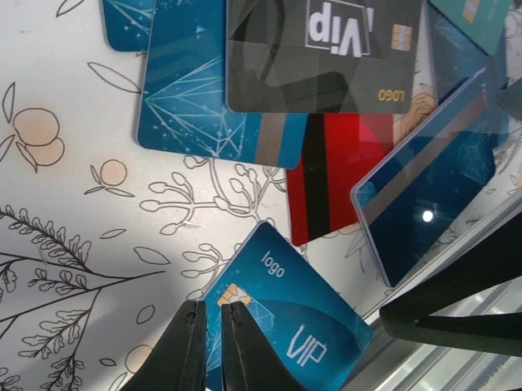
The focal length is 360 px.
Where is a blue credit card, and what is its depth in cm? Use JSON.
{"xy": [125, 19], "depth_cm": 8.5}
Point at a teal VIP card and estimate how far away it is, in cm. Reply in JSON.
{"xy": [475, 9], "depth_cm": 14.8}
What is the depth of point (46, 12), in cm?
7.8
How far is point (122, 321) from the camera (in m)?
0.100
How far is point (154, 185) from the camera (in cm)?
9.7
